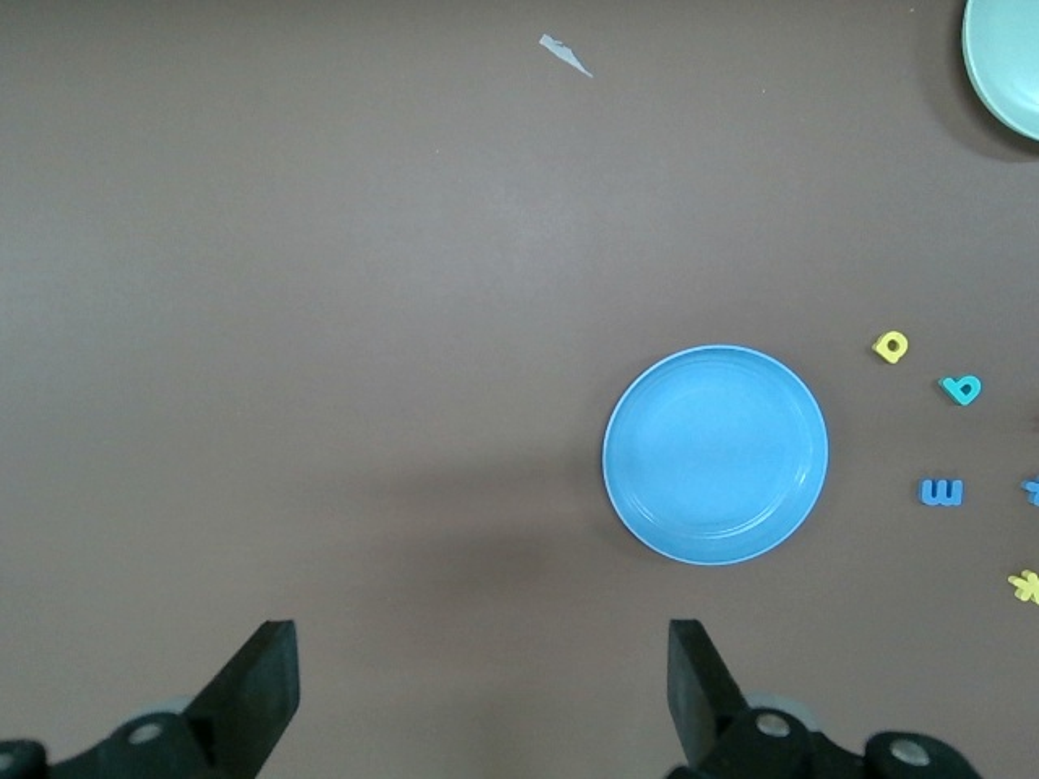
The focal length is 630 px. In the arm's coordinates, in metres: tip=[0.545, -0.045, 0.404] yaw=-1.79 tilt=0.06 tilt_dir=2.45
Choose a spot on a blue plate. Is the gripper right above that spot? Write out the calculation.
Blue plate: at (716, 447)
Spot straight below the gripper: (526, 400)
Offset right in the picture ~ 0.171 m
Offset up in the picture ~ -0.047 m
Picture right, in the arm's axes = (cos(yaw), sin(yaw)) = (cos(-1.79), sin(-1.79)) = (-0.217, -0.976)
Picture up, in the arm's axes = (-sin(yaw), cos(yaw)) = (0.976, -0.217)
Move = offset right * picture right + offset up * picture up = 0.171 * (-0.217, -0.976) + (-0.047) * (0.976, -0.217) = (-0.083, -0.157) m
Target = tip + move = (0.545, -0.045) + (-0.083, -0.157) = (0.462, -0.202) m
Distance to move = sqrt((-0.083)**2 + (-0.157)**2) = 0.178 m
Lined up (within 0.02 m)? 0.178 >= 0.02, so no
